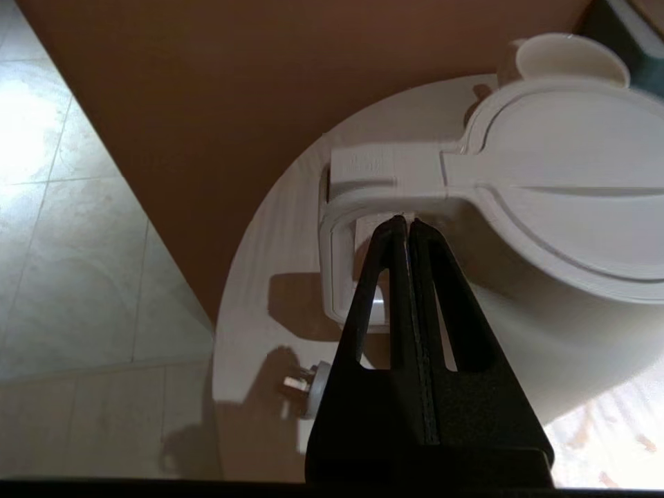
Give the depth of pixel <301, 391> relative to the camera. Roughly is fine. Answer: 13 inches.
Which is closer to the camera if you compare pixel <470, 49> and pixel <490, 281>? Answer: Pixel <490, 281>.
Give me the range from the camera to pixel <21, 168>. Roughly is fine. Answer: 58 inches.
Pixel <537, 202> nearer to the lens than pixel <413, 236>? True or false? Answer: False.
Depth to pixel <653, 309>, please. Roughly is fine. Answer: 6 inches.
